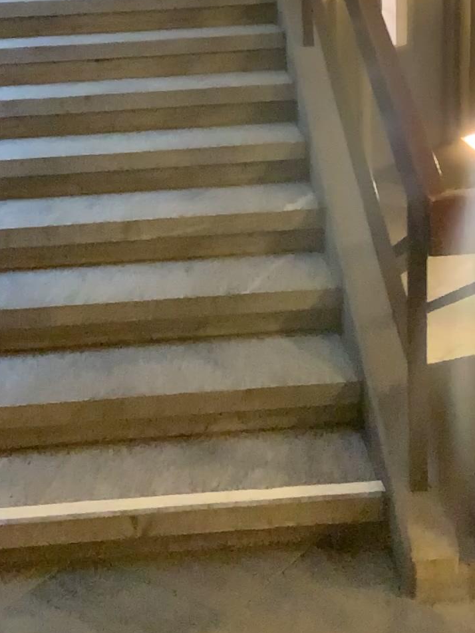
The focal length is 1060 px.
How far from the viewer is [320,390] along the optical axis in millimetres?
2935

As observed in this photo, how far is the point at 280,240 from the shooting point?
134 inches

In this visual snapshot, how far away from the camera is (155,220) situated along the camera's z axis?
3.45 meters

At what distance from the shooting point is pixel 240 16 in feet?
14.3

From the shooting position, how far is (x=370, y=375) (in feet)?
8.96

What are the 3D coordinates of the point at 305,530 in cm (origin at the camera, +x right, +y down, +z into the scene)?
(16, 52, 266)

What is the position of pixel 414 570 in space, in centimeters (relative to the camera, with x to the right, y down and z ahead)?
(41, 58, 252)

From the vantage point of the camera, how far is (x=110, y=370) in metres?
3.03

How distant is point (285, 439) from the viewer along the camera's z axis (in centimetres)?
289

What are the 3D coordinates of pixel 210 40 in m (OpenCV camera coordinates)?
(-0.11, -1.12, 4.23)

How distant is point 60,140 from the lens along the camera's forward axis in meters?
3.71

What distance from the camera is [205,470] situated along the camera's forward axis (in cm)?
276
